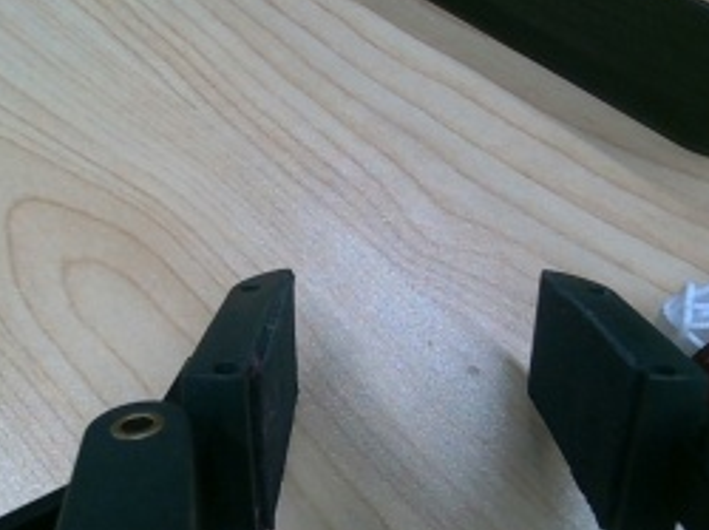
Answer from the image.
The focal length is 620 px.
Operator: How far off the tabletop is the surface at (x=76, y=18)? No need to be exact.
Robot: It's 0 in up.
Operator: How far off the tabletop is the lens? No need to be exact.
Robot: The camera is at 4 in.
